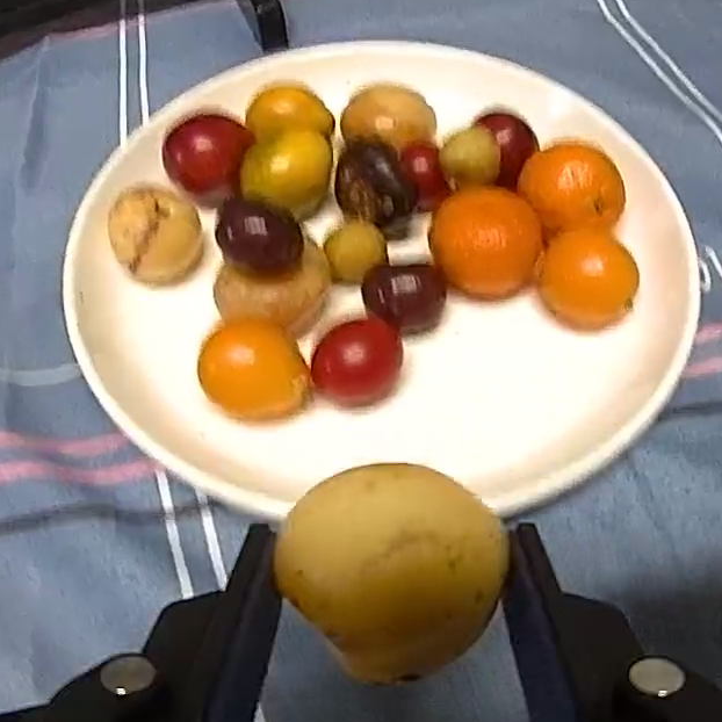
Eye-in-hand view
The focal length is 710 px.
Operator: Could you tell me whether the yellow fruit would fit into a gap 6 centimetres wide?
Robot: yes
Operator: Identify the one closer to the camera: the yellow fruit or the white plate.
Robot: the yellow fruit
